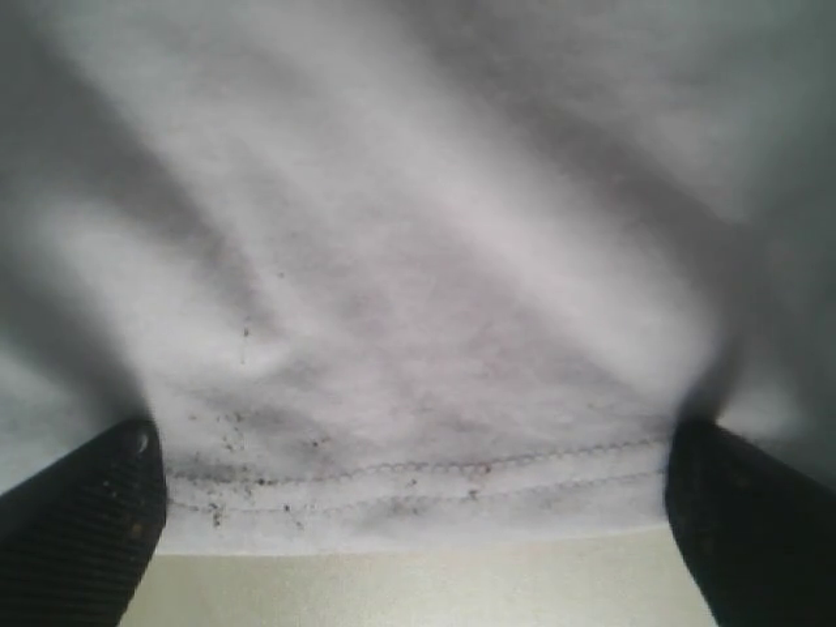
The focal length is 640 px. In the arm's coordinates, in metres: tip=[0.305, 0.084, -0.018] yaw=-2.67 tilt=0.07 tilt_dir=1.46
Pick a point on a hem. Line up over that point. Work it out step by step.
Hem: at (418, 477)
Spot straight below the gripper: (424, 459)
Gap right in the picture: about -0.001 m
Gap up in the picture: about -0.004 m
Picture right, in the arm's axes = (cos(yaw), sin(yaw)) = (cos(-2.67), sin(-2.67)) = (-0.891, -0.454)
Picture up, in the arm's axes = (-sin(yaw), cos(yaw)) = (0.454, -0.891)
Move = gap right * picture right + gap up * picture up = -0.001 * (-0.891, -0.454) + (-0.004) * (0.454, -0.891) = (-0.001, 0.004) m
Goal = tip + move = (0.305, 0.084) + (-0.001, 0.004) = (0.304, 0.088) m
Distance to move = sqrt((-0.001)^2 + 0.004^2) = 0.004 m
Lined up before the move (within 0.02 m)? 0.004 < 0.02, so yes
